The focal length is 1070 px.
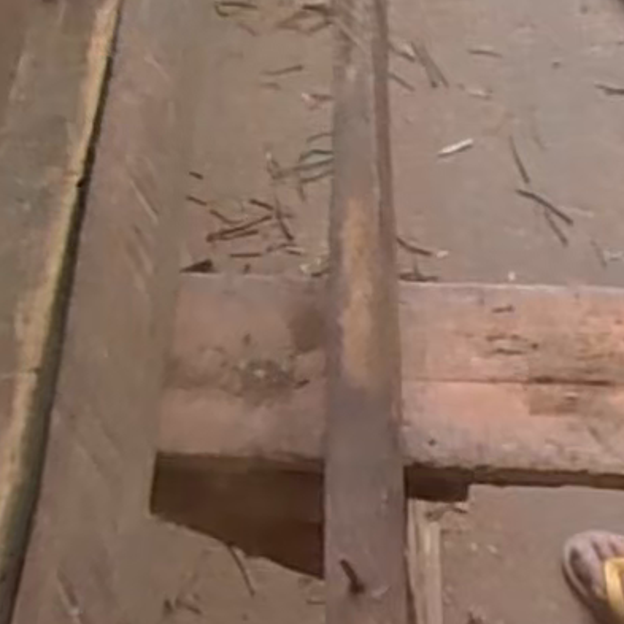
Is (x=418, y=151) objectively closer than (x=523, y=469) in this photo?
No

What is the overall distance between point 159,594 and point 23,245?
0.75 m

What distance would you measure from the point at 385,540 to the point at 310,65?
4.247 feet

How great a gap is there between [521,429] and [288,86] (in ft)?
3.86

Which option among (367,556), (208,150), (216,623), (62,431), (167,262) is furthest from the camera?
(208,150)

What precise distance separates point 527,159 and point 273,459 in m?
1.13

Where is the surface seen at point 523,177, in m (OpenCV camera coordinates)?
(0.311, -0.199, 1.556)

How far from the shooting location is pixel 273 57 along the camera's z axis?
165.4 cm

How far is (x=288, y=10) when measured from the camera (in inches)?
68.81

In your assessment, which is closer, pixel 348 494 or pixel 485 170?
pixel 348 494

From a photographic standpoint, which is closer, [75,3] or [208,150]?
[75,3]

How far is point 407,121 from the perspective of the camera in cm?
161.3

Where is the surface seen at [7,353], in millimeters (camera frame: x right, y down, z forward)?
(-149, 20, 532)

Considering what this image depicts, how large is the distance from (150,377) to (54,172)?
0.458 ft

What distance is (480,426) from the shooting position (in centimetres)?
53.3

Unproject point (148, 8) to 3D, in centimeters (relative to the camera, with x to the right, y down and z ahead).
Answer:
(-9.7, -18.0, 63.1)

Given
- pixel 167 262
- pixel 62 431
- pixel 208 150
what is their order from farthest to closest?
pixel 208 150
pixel 167 262
pixel 62 431

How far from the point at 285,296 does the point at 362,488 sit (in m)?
0.15

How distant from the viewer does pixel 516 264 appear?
149.3cm

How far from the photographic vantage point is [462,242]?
1.51 meters

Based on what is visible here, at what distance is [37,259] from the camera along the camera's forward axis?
21.98 inches

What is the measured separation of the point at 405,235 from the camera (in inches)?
59.28

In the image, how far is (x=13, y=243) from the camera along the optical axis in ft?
1.85
